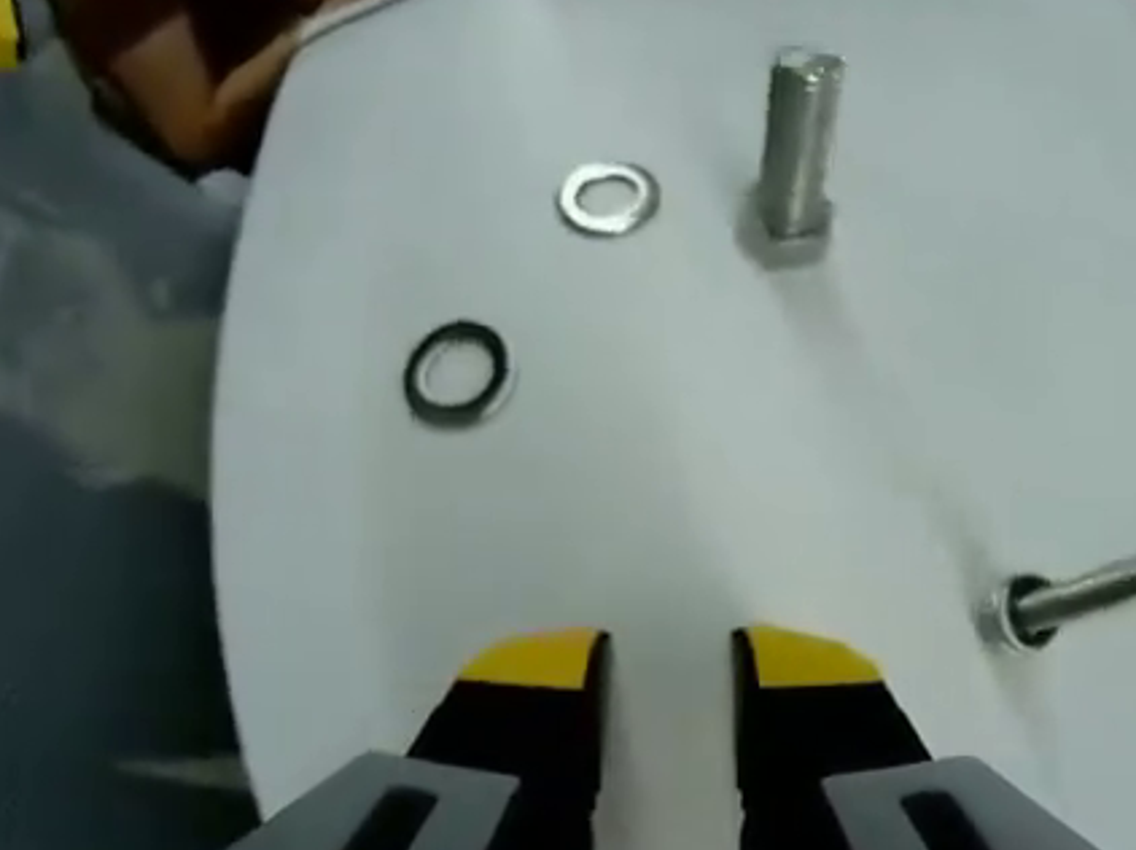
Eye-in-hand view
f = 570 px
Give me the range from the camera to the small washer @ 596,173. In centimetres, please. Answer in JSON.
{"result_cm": 20.3}
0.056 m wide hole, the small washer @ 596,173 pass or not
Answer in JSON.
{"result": true}
